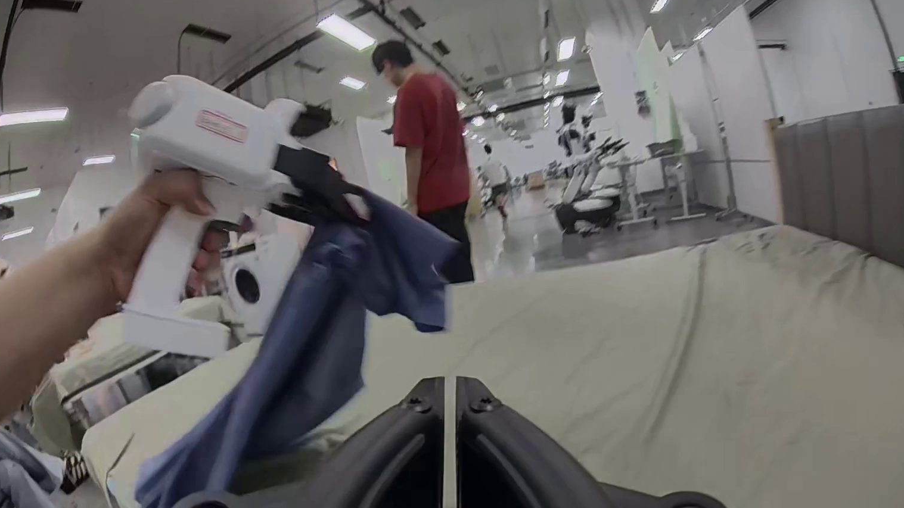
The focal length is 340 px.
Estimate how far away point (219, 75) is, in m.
6.319
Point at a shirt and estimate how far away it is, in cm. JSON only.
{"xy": [427, 120], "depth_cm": 151.2}
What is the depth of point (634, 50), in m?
4.883
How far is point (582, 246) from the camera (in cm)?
339.1
